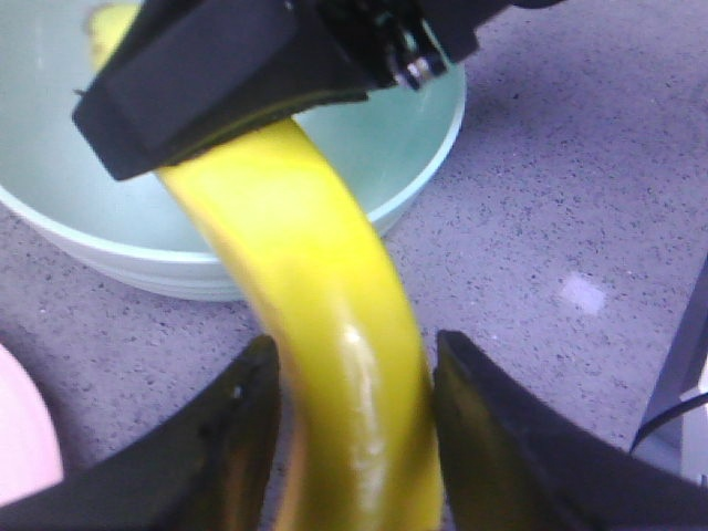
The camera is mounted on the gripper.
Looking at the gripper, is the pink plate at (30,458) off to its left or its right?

left

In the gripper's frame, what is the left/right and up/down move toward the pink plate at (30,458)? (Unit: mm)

left 115; down 70

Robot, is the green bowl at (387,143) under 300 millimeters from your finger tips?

yes

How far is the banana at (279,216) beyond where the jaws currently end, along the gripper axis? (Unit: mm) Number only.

16

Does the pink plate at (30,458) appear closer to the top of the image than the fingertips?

no

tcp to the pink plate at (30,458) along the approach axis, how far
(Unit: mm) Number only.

62

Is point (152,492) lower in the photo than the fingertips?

yes

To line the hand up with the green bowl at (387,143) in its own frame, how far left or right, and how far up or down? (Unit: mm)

right 20; up 22

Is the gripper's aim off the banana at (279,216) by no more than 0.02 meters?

no

